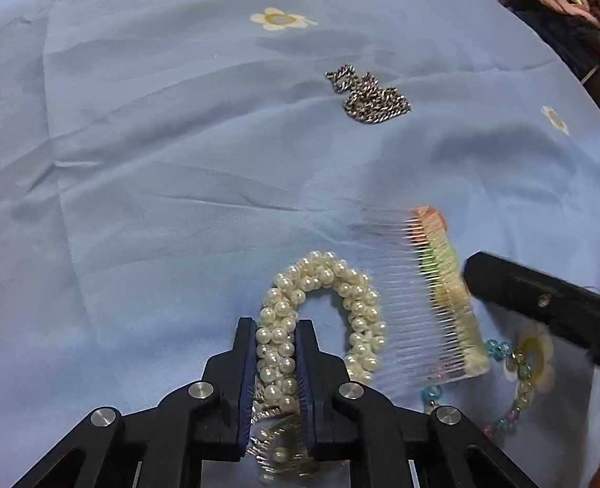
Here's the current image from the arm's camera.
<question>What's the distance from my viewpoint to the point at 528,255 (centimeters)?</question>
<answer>16.6</answer>
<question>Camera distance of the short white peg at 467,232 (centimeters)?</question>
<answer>Not in frame</answer>
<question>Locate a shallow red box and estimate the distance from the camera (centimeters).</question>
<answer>Not in view</answer>
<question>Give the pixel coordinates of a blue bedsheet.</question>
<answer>184,155</answer>
